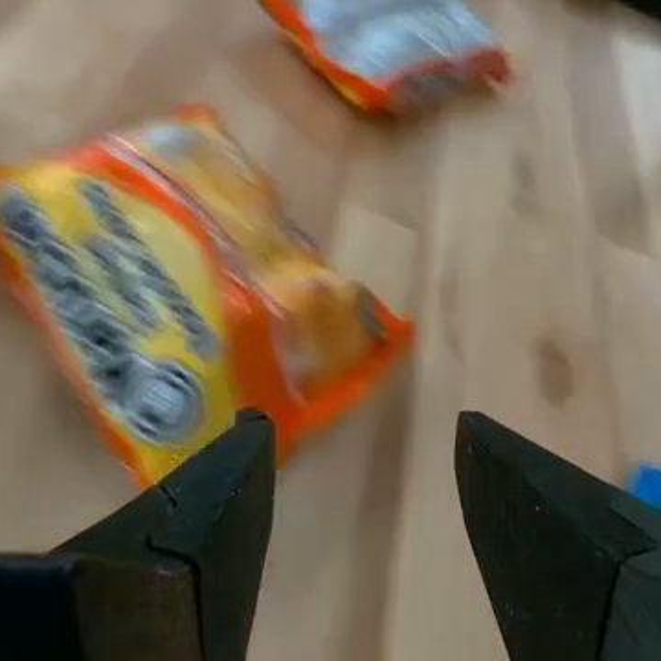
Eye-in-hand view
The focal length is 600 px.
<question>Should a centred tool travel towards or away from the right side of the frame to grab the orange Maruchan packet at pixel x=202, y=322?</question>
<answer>Away from.</answer>
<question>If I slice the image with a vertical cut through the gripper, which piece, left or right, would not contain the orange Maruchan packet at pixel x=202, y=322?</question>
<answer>Right.</answer>
